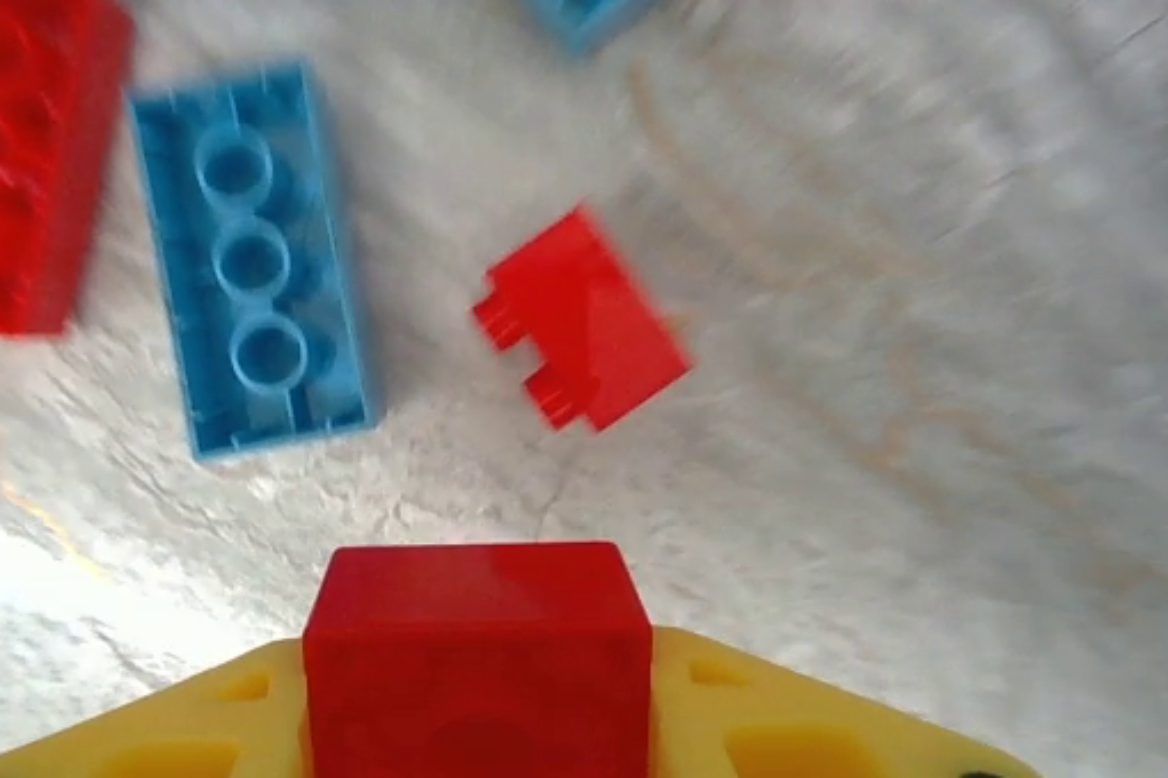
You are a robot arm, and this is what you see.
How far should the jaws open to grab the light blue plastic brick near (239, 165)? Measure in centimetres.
3.2 cm or so.
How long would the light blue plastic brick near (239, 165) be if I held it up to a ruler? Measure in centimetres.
Somewhere around 6.2 cm.
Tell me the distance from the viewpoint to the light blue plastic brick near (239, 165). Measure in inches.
The light blue plastic brick near (239, 165) sits about 6.1 in away.
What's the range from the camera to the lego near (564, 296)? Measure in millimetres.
The camera is 141 mm from the lego near (564, 296).
